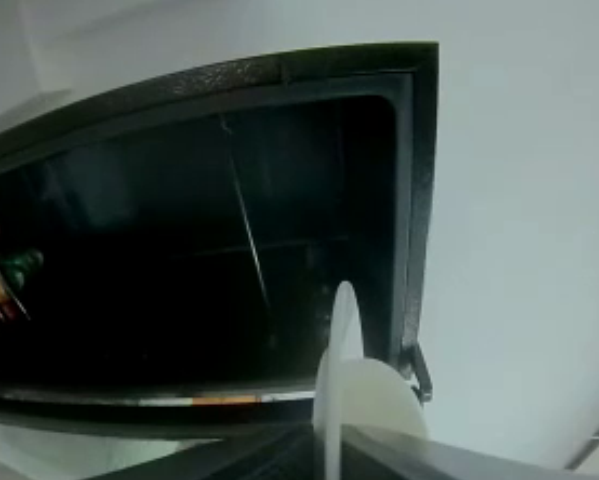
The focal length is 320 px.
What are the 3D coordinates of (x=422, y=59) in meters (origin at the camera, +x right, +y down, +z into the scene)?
(0.080, -0.124, 0.197)

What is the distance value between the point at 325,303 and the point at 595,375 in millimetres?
1627

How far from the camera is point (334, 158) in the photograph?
544 millimetres

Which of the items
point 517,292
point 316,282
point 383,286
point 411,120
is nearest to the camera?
point 411,120

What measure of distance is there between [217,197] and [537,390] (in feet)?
4.976

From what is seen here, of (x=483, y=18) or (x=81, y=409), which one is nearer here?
(x=81, y=409)

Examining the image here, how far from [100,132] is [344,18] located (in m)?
0.503

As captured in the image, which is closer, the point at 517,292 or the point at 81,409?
the point at 81,409

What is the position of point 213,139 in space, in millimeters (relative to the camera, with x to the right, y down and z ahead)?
(-144, -168, 532)

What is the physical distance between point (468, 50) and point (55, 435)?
3.578 ft

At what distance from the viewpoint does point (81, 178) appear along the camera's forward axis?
0.561 m

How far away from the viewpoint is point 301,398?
353mm

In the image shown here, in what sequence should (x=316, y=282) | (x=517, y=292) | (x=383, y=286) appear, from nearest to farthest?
(x=383, y=286)
(x=316, y=282)
(x=517, y=292)

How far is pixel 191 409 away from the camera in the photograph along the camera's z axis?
357 millimetres

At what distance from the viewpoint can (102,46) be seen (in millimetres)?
551

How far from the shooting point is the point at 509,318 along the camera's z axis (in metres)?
0.908

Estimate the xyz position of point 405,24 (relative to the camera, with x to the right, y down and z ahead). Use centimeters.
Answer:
(19.0, -41.1, 54.1)

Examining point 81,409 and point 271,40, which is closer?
point 81,409

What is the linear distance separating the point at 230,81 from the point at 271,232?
413mm

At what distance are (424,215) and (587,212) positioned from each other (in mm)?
842

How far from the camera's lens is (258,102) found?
22.1 cm

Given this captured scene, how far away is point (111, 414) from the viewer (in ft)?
1.179

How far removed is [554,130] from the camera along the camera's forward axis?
0.621 meters
